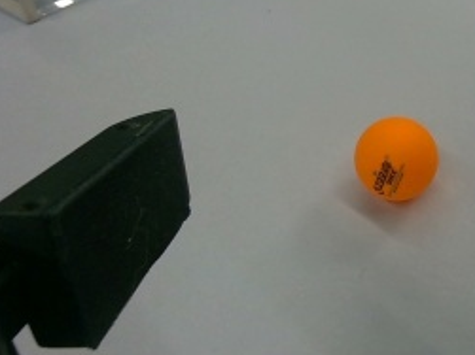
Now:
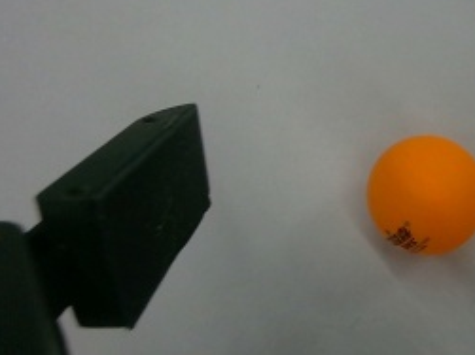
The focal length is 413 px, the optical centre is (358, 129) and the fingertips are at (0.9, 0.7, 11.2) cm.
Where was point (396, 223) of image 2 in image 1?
[379, 161]
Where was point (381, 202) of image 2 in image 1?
[366, 153]
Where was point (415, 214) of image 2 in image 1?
[392, 151]
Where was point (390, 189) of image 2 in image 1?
[371, 142]
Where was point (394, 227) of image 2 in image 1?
[378, 165]
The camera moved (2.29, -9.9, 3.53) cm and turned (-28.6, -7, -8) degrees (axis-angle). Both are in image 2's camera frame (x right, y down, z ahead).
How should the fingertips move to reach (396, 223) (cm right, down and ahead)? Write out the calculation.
Same point in image 1: (379, 161)
Lens distortion: small
Corrected for the turn = (379, 161) rotated by (28.6, 7, 8) degrees = (446, -50)
Disparity in y = -50 - 223 = -273 px
Pixels from centre = -50 - 129 = -179 px
Depth = (focal length * move down - pixels from centre * move ahead) / disparity = (413 * (-9.9) - (-179) * 3.53) / (-273) = (-4088.7 - (-631.87)) / (-273) = -3456.83 / (-273) = 12.7 cm
Right of the camera = (x - centre x) * depth / focal length = (396 - 358) * 12.7 / 413 = 1.2 cm
Down from the camera = (y - centre y) * depth / focal length = (223 - 129) * 12.7 / 413 = 2.9 cm
Offset = (right, down, depth) - fingertips = (1.2, 2.9, 12.7) - (0.9, 0.7, 11.2) = (0.3, 2.2, 1.5) cm
Between the fingers? no
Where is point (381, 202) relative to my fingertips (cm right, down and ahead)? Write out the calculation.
Same point in image 1: (366, 153)
Lens distortion: small
Corrected for the turn = (366, 153) rotated by (28.6, 7, 8) degrees = (433, -61)
Disparity in y = -61 - 202 = -263 px
Pixels from centre = -61 - 129 = -190 px
Depth = (focal length * move down - pixels from centre * move ahead) / disparity = (413 * (-9.9) - (-190) * 3.53) / (-263) = (-4088.7 - (-670.7)) / (-263) = -3418 / (-263) = 13.0 cm
Right of the camera = (x - centre x) * depth / focal length = (381 - 358) * 13.0 / 413 = 0.7 cm
Down from the camera = (y - centre y) * depth / focal length = (202 - 129) * 13.0 / 413 = 2.3 cm
Offset = (right, down, depth) - fingertips = (0.7, 2.3, 13.0) - (0.9, 0.7, 11.2) = (-0.2, 1.6, 1.8) cm
Between the fingers? no
